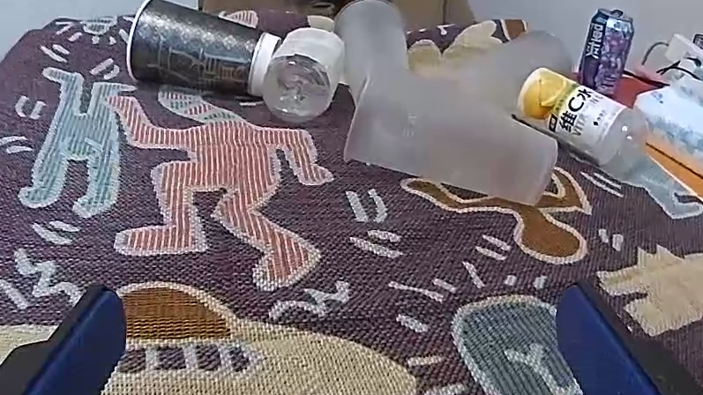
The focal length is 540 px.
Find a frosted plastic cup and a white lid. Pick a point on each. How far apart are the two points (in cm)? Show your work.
Frosted plastic cup: pixel (415, 125), depth ~ 39.2 cm
White lid: pixel (267, 46), depth ~ 49.6 cm
Difference in the image plane ~ 14.3 cm
Depth difference = 49.6 - 39.2 = 10.4 cm
Straight-line distance = sqrt(difference in the image plane**2 + depth difference**2) = sqrt(14.3**2 + 10.4**2) = 17.7 cm
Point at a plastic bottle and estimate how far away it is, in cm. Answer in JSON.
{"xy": [581, 117], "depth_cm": 47.6}
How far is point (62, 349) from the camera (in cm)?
8.3
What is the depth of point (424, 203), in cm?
39.5
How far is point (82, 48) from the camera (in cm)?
53.7
